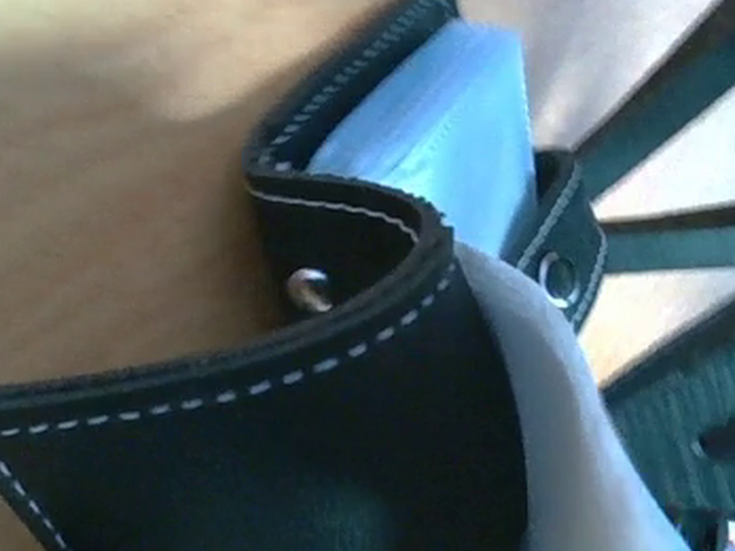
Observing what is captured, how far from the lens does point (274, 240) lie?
111mm

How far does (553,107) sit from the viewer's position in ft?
0.667

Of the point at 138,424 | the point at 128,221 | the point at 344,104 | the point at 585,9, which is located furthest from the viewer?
the point at 585,9

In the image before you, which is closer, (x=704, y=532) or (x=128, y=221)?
(x=128, y=221)

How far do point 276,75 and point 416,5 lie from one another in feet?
0.107

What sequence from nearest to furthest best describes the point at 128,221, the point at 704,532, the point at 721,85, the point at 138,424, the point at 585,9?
the point at 138,424
the point at 128,221
the point at 721,85
the point at 585,9
the point at 704,532

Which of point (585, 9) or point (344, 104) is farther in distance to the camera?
point (585, 9)

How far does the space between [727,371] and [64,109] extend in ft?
0.288

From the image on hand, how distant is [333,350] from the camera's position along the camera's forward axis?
74 mm

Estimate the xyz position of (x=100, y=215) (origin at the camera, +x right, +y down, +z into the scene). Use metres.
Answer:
(-0.032, -0.007, 0.098)

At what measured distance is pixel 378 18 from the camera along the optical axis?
0.139 m

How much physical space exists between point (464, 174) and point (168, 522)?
7.8cm

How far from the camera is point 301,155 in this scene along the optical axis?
0.118 metres

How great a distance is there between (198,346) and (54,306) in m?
0.025

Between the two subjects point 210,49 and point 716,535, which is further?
point 716,535

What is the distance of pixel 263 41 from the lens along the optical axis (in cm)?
11.8

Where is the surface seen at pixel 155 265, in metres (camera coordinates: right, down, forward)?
(-0.027, -0.001, 0.106)

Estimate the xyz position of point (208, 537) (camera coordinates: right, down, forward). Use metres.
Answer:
(-0.015, 0.025, 0.078)

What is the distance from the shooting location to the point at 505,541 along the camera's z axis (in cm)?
9.2

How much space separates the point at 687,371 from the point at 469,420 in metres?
0.040

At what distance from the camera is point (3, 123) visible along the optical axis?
86mm

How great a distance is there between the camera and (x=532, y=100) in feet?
0.633
